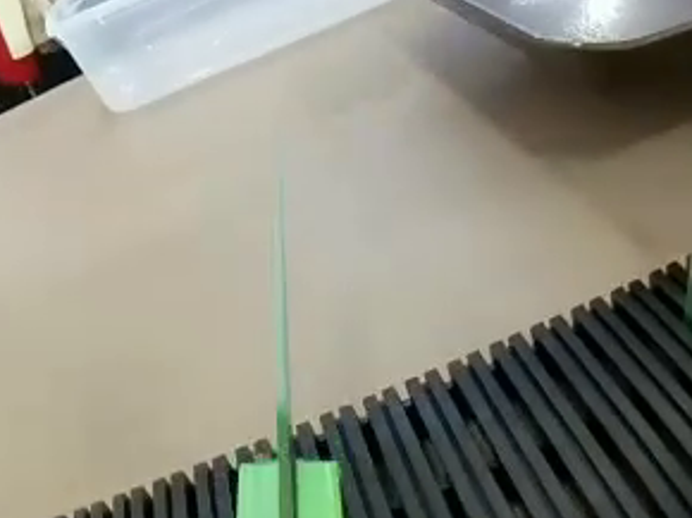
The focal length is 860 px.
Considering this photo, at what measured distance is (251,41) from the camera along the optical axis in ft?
2.407

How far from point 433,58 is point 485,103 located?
0.105 metres

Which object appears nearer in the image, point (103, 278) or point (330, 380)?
point (330, 380)

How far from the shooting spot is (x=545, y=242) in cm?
35.7

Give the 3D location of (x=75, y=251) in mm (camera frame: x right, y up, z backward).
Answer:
(-168, 5, -518)

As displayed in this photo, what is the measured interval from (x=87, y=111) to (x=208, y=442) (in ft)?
1.816

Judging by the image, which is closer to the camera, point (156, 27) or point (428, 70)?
point (428, 70)

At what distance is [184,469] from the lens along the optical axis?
30.6 cm

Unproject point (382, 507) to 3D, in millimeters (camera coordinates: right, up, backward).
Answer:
(12, -73, -247)

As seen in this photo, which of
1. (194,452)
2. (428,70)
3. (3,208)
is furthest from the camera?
(3,208)

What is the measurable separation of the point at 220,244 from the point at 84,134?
1.109 feet

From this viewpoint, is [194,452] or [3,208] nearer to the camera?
[194,452]

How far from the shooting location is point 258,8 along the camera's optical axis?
0.713m

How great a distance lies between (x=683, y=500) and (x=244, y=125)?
45.5 centimetres

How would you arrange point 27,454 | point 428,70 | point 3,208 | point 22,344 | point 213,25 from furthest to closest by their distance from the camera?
1. point 213,25
2. point 3,208
3. point 428,70
4. point 22,344
5. point 27,454

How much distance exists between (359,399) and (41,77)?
6.305 ft

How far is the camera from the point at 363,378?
1.048ft

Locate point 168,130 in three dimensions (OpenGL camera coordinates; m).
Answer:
(-0.138, 0.101, -0.659)

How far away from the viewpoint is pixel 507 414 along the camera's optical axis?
0.863ft

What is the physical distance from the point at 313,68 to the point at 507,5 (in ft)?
0.655

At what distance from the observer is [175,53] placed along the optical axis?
2.360ft

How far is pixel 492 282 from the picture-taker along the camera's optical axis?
1.129ft

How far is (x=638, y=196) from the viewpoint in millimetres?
361
